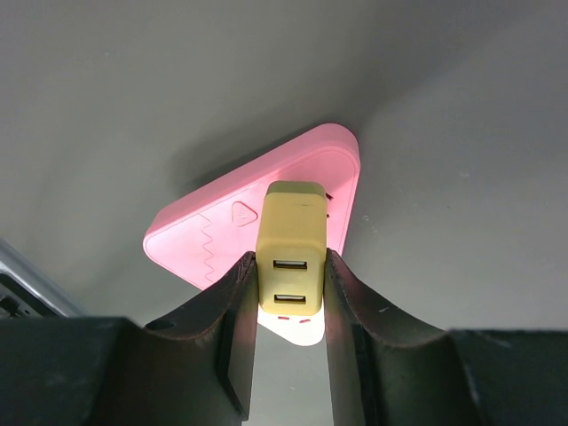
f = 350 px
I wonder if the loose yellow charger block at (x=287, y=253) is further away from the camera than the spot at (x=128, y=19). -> no
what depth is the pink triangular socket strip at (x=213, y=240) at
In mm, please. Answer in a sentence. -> Measured from the camera, the pink triangular socket strip at (x=213, y=240) is 192 mm away.
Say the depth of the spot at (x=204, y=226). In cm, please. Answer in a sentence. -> The spot at (x=204, y=226) is at a depth of 18.7 cm.
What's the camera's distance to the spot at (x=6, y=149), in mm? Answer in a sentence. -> In this image, the depth of the spot at (x=6, y=149) is roughly 266 mm.
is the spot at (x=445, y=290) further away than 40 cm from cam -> no
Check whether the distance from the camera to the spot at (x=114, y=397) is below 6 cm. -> yes
